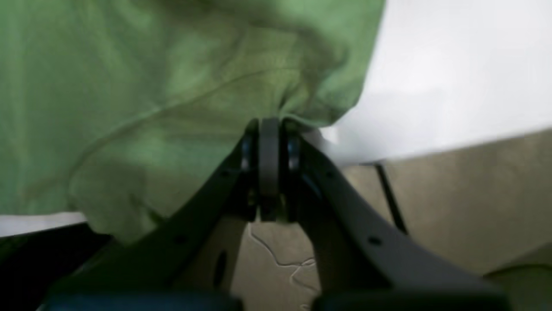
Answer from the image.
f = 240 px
[request] How far does the surface at 531,27 lie from the point of view of this shot?
[reply] Roughly 96 millimetres from the viewpoint.
[request] Compare the depth of the surface at 543,41 and the surface at 334,247. Which is farther?
[reply] The surface at 543,41 is deeper.
[request] Please determine whether the surface at 403,31 is closer to the camera than the surface at 330,182.
[reply] Nope.
[request] The surface at 247,165 is less than 210 millimetres from camera, true?
[reply] Yep.
[request] Please report the distance between the lens and the surface at 269,190.
[reply] Depth: 91 millimetres.
[request] Find the real distance, not the image one, between the surface at 330,182 and the surface at 403,31.
[reply] 82 millimetres or so.
